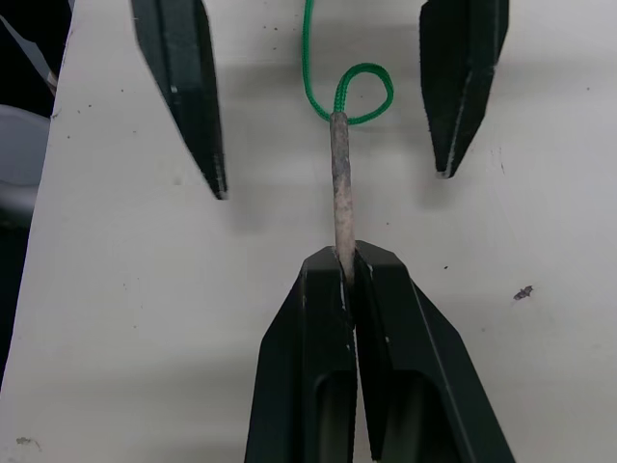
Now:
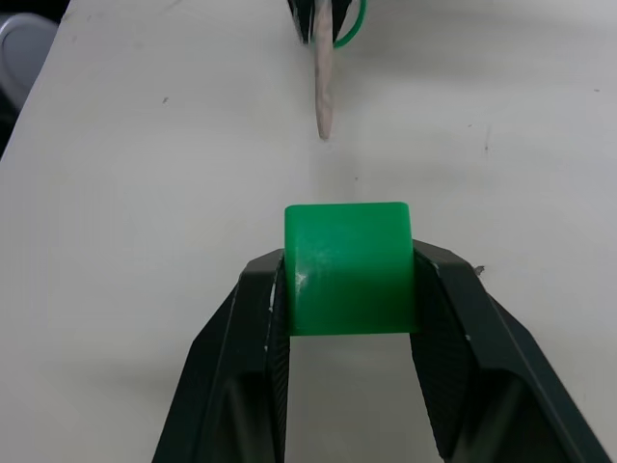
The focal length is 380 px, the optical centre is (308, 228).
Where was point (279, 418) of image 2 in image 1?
on the gripper
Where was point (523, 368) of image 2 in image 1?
on the gripper
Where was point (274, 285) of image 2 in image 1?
on the gripper
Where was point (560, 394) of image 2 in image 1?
on the gripper
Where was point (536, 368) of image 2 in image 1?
on the gripper
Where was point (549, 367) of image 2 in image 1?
on the gripper
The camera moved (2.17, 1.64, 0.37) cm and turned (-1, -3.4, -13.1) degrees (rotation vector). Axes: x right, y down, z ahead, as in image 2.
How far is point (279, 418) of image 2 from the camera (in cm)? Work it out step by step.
Match in image 1: it moves with the camera, so can't triangulate
Estimated depth ~ 6.6 cm
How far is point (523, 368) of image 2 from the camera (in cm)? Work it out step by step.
Match in image 1: it moves with the camera, so can't triangulate
Estimated depth ~ 5.9 cm
